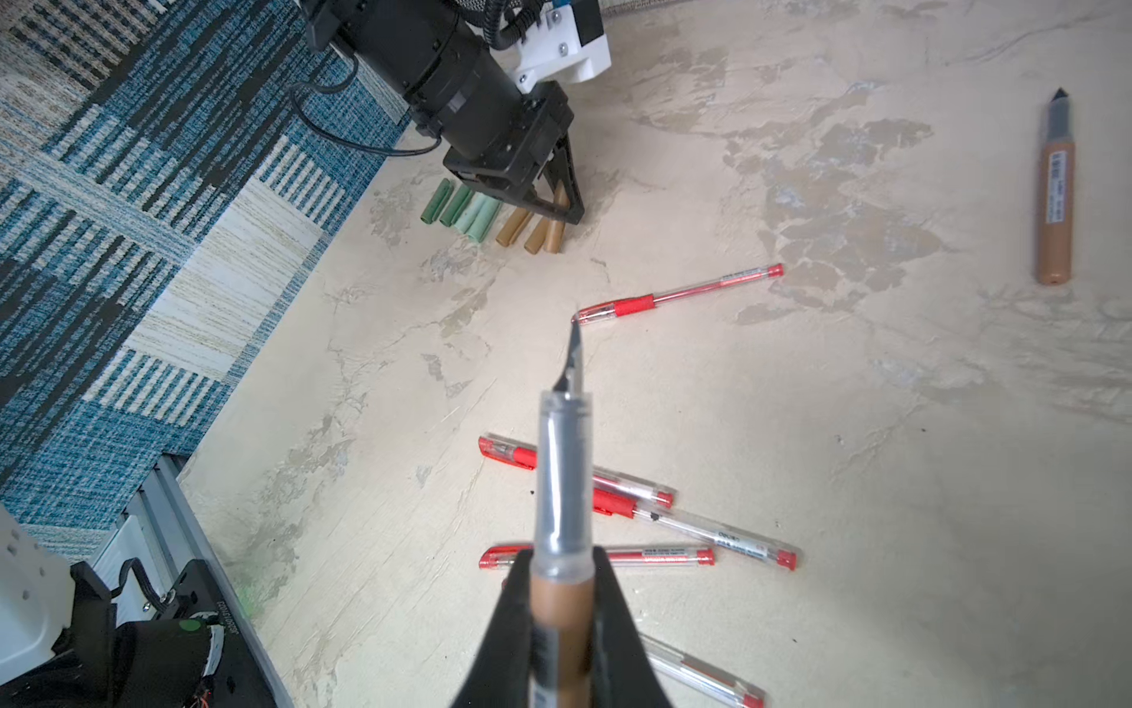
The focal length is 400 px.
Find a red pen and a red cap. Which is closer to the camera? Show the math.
Red pen: at (627, 305), depth: about 29.8 cm
Red cap: at (611, 505), depth: about 24.5 cm
Comparison: 24.5 < 29.8
Closer to the camera: red cap
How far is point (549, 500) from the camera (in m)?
0.078
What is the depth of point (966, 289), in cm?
21.6
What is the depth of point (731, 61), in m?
0.366
